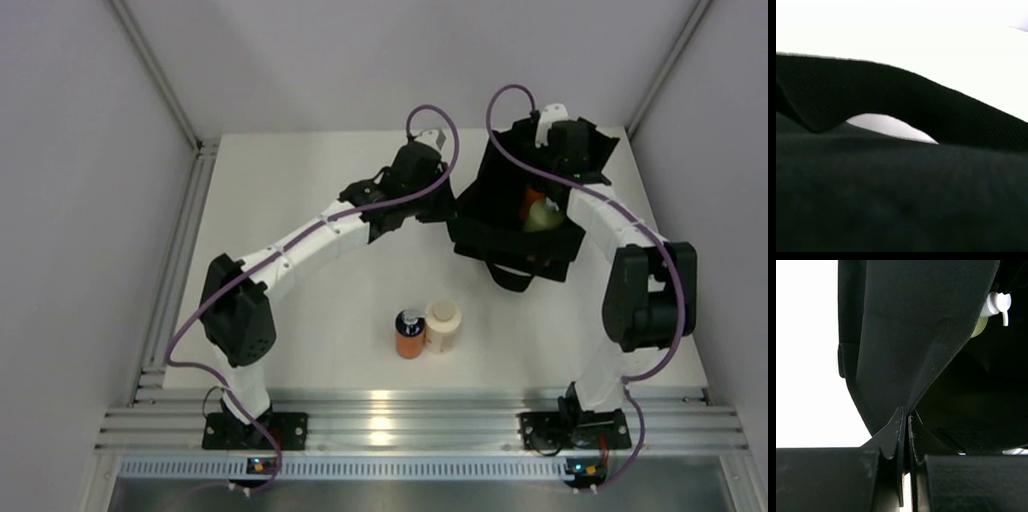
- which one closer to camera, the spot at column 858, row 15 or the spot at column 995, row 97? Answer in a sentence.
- The spot at column 858, row 15 and the spot at column 995, row 97 differ in depth, and the closer of them is the spot at column 858, row 15.
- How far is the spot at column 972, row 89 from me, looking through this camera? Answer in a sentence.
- The spot at column 972, row 89 is at a depth of 356 millimeters.
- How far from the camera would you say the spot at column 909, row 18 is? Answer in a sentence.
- Along the camera's viewing axis, the spot at column 909, row 18 is 343 millimeters out.
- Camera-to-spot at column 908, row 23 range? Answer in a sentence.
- The spot at column 908, row 23 is at a depth of 341 millimeters.
